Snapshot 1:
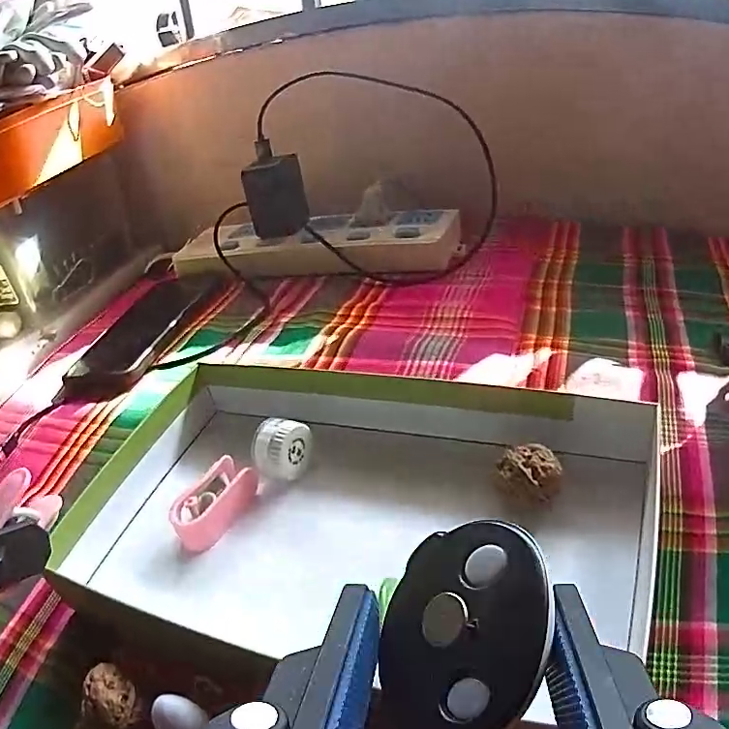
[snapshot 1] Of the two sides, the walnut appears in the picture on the right.
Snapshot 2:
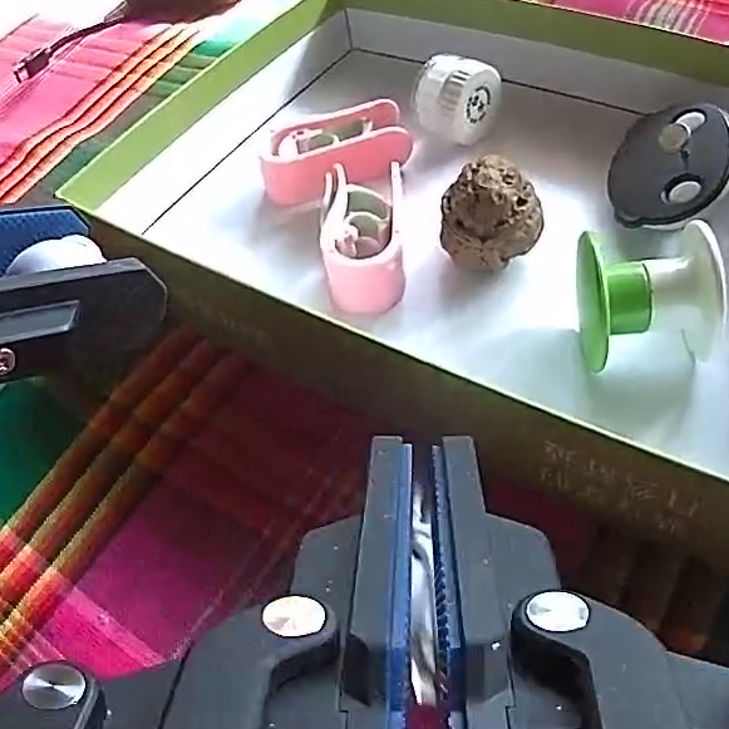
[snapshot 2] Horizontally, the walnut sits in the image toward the right.
